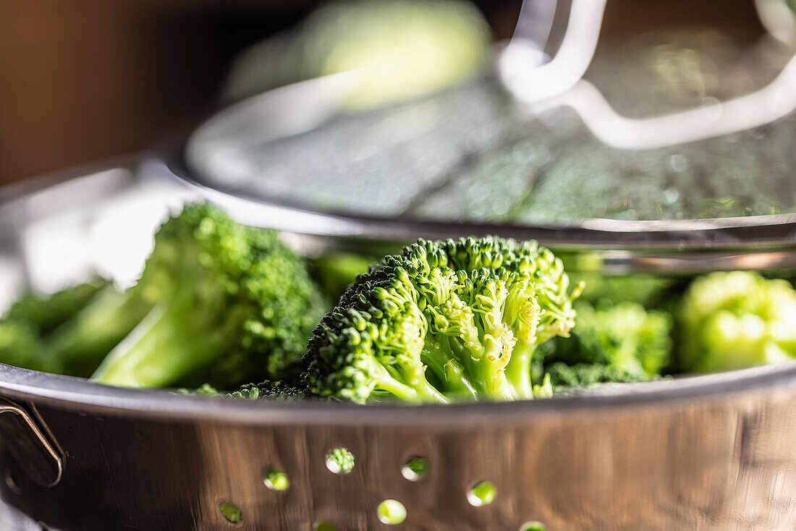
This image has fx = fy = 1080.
<question>Give me the width of the broccoli stem located at (164,346), please. I need it in mm.</question>
<answer>about 16 mm</answer>
<question>What distance separates the broccoli stem located at (164,346) from the camera? I need it in mm.</question>
<answer>about 239 mm</answer>
